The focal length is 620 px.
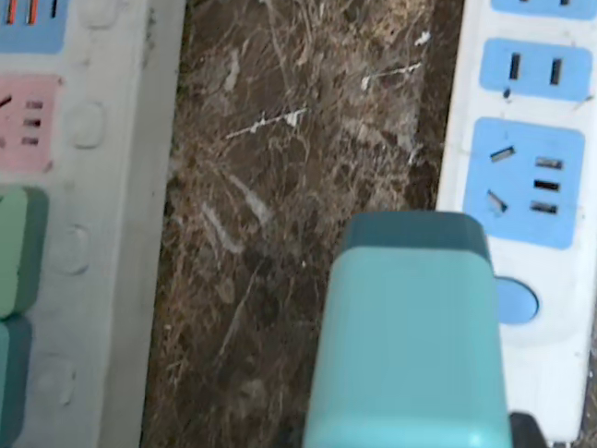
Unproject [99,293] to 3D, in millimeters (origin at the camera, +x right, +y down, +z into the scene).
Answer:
(-67, 20, 240)

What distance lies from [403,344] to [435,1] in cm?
16.4

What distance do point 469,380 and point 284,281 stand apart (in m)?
0.166

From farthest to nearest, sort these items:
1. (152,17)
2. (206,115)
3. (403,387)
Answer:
(206,115) > (152,17) > (403,387)

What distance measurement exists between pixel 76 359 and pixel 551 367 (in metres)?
0.161

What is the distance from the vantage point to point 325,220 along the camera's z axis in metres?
0.238

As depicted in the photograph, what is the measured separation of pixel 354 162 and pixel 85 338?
109 millimetres

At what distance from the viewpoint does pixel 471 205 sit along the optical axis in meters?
0.189

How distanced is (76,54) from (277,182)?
8.7 centimetres

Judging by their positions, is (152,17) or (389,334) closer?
(389,334)

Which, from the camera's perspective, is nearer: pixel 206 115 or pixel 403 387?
pixel 403 387

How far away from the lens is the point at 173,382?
10.41 inches

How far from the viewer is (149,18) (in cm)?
23.4

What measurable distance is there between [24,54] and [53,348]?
102 mm

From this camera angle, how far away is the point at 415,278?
0.095m

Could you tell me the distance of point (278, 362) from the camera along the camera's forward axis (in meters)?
0.247

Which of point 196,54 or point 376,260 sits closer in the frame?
point 376,260

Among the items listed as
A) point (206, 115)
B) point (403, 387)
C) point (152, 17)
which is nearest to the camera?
point (403, 387)

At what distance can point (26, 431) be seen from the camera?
251 mm

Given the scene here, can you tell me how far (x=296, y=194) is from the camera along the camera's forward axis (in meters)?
0.242

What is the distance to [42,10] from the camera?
9.75 inches

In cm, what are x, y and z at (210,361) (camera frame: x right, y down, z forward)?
(-3.1, 4.6, 25.8)

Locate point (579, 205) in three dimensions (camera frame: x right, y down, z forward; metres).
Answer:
(0.084, -0.005, 0.177)
